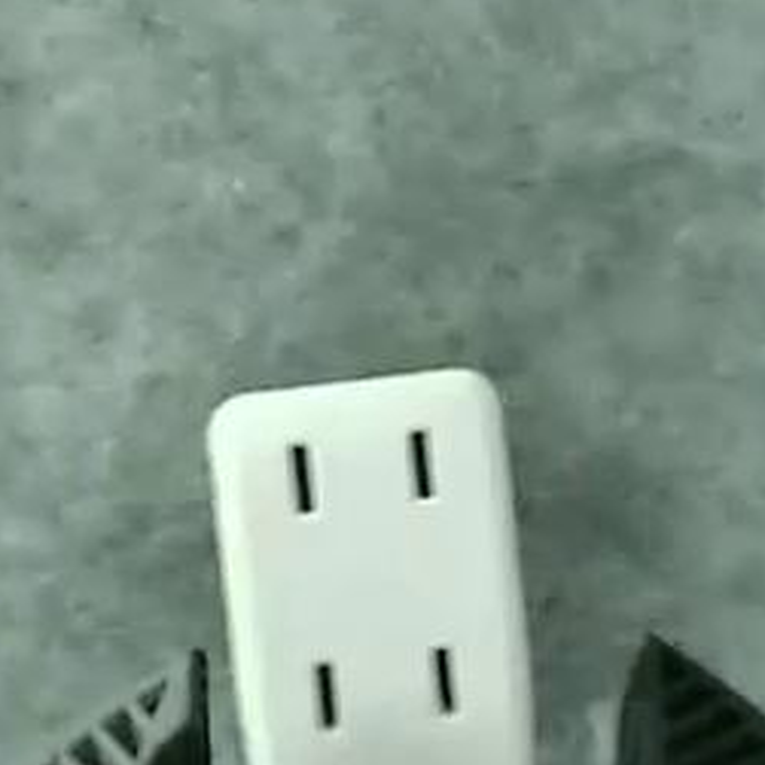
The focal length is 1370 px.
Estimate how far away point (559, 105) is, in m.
0.160
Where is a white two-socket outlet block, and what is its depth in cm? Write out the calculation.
Position in the image: (367, 534)
Endpoints: (236, 666), (523, 632)
Apparent size = √((523 - 236)² + (666 - 632)²) = 289 px
Actual size ≈ 2.9 cm
Distance from the camera = focal length × actual size / apparent size = 1370 × 2.9 / 289 = 13.7 cm
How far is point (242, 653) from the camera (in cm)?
13.7
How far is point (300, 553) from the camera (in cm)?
13.6
